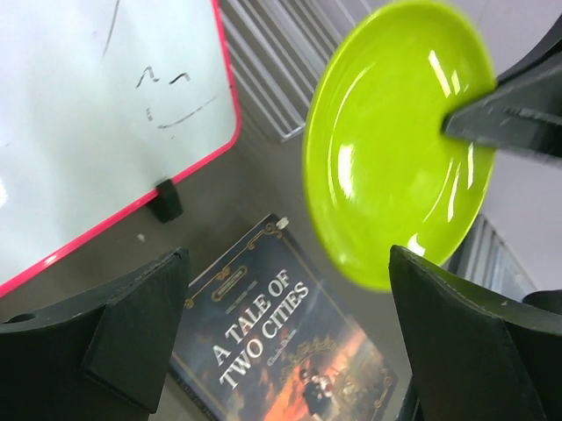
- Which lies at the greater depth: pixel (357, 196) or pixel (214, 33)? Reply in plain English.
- Of pixel (357, 196) and pixel (214, 33), the camera is farther from pixel (214, 33).
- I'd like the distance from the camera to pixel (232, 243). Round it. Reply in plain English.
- Pixel (232, 243) appears at a camera distance of 31cm.
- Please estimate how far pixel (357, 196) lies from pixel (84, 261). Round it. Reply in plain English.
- The straight-line distance between pixel (357, 196) and pixel (84, 261) is 19cm.
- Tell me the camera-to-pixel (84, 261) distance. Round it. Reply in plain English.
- The distance between the lens and pixel (84, 261) is 23cm.
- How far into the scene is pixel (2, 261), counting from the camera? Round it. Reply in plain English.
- The camera sees pixel (2, 261) at a depth of 18cm.
